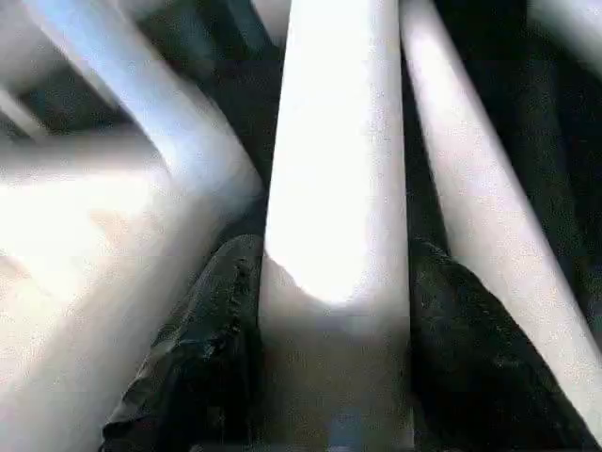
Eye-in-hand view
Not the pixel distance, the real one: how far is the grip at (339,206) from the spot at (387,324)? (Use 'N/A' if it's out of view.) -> 1.2 inches
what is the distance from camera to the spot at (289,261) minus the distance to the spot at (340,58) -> -1.0 inches
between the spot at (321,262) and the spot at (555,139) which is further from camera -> the spot at (555,139)
